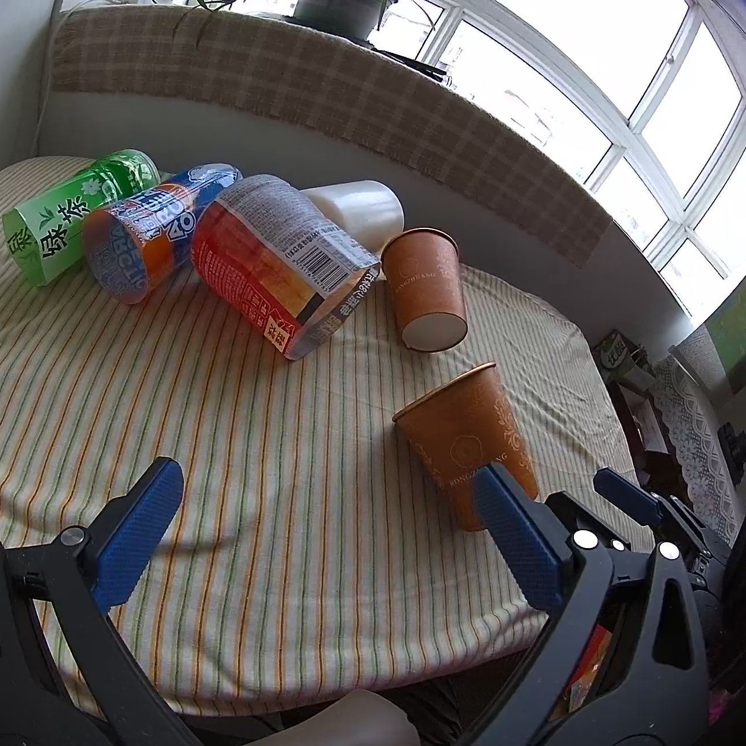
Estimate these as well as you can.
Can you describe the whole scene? A gripper with black arms reaches over a table covered with a striped cloth. Several cups and cut-off drink containers with printed labels lie on the cloth. Behind the table there is a ledge draped with a checked cloth, and large bright windows.
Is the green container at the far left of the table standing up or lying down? It is lying on its side.
will need to grip the item at (x=278, y=258), how wide is it
Answer in inches. Round it. Answer in JSON. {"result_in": 3}
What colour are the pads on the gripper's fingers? The pads on the gripper's fingers are dark blue.
